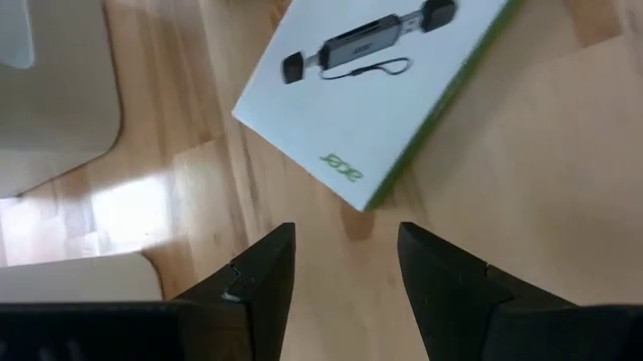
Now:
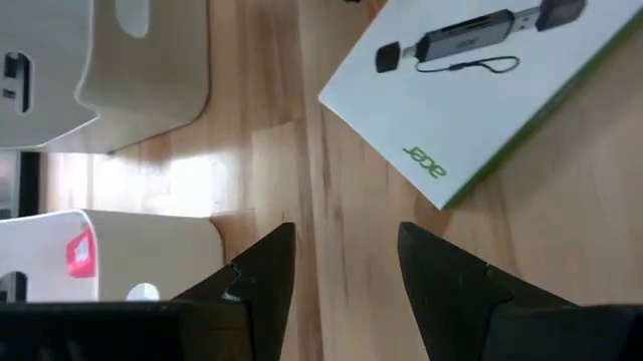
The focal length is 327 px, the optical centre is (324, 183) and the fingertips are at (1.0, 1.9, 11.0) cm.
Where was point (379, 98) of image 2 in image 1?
[289, 110]
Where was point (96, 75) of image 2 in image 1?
out of view
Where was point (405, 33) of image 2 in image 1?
[306, 42]
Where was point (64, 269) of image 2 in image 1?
out of view
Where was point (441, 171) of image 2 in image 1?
[358, 175]
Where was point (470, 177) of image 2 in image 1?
[385, 176]
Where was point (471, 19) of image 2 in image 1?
[363, 26]
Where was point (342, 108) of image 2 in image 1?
[256, 124]
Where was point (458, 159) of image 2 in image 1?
[371, 160]
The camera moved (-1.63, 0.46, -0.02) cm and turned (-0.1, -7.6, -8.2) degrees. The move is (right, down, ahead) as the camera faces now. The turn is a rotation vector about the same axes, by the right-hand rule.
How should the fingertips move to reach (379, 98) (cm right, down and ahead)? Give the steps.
Match in image 1: (289, 110)
Lens distortion: small
With the camera's turn undone = (289, 110) rotated by (0.1, 7.6, 8.2) degrees = (343, 109)
Parallax in x = 343 - 379 = -36 px
Pixels from centre = 343 - 324 = 19 px
Depth = (focal length * move right - pixels from centre * move ahead) / parallax = (327 * (-1.63) - 19 * (-0.02)) / (-36) = (-533.01 - (-0.38)) / (-36) = -532.63 / (-36) = 14.8 cm
Right of the camera = (x - centre x) * depth / focal length = (379 - 324) * 14.8 / 327 = 2.5 cm
Down from the camera = (y - centre y) * depth / focal length = (98 - 183) * 14.8 / 327 = -3.8 cm
From the fingertips = (right, down, depth) - fingertips = (2.5, -3.8, 14.8) - (1.0, 1.9, 11.0) = (1.5, -5.7, 3.8) cm
Between the fingers? no
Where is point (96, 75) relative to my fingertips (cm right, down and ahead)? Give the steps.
Match in image 1: out of view, so can't triangulate
Estimated depth ≈ 17.2 cm
Right of the camera = (x - centre x) * depth / focal length = (96 - 324) * 17.2 / 327 = -12.0 cm
Down from the camera = (y - centre y) * depth / focal length = (75 - 183) * 17.2 / 327 = -5.7 cm
From the fingertips = (right, down, depth) - fingertips = (-12.0, -5.7, 17.2) - (1.0, 1.9, 11.0) = (-13.0, -7.6, 6.2) cm
Between the fingers? no
